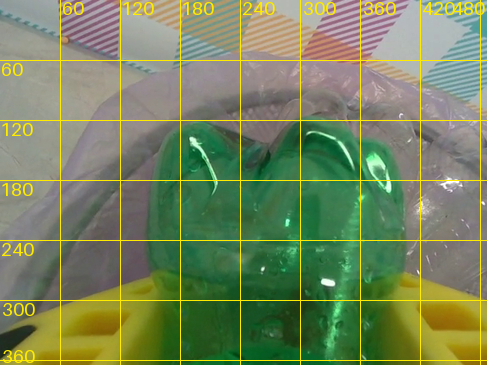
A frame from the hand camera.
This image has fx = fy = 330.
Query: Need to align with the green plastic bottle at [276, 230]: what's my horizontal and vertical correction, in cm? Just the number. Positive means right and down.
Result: +0.1, -3.1
